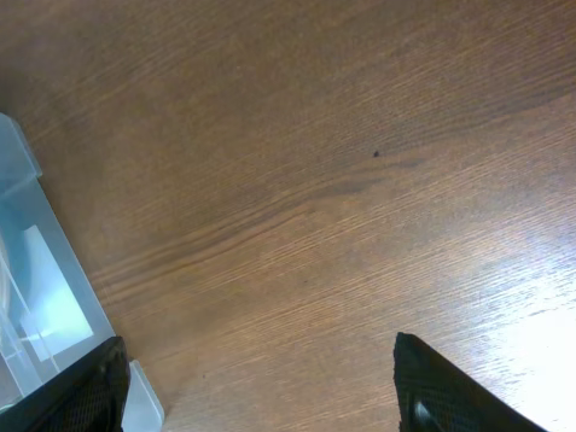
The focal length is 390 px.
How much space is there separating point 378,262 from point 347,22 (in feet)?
0.666

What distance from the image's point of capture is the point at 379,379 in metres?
0.350

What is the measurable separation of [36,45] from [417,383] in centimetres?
42.9

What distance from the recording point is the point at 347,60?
331 mm

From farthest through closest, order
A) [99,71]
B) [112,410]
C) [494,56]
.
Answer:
[99,71] > [494,56] > [112,410]

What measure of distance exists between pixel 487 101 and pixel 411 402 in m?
0.302

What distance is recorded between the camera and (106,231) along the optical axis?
36.1 cm

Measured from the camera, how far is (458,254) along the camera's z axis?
1.103ft

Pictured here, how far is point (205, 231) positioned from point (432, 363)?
11.55 inches

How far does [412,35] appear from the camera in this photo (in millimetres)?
326

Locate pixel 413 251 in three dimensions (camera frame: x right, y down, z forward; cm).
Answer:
(10.4, 3.0, 33.9)

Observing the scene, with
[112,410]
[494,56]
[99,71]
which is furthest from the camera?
[99,71]

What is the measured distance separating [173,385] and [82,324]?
0.107m

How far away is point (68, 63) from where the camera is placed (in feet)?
1.153

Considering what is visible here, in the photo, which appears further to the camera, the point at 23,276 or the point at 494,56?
the point at 23,276

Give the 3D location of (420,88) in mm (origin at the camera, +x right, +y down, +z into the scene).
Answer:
(107, -104, 329)

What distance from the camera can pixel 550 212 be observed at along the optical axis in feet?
1.076

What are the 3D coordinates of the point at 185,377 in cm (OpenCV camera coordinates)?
(-9.8, 15.4, 36.5)

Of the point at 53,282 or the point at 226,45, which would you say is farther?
the point at 53,282

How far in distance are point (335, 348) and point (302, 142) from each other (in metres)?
0.182

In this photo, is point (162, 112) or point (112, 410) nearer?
point (112, 410)

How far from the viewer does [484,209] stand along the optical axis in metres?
0.332

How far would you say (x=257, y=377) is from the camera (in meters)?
0.359
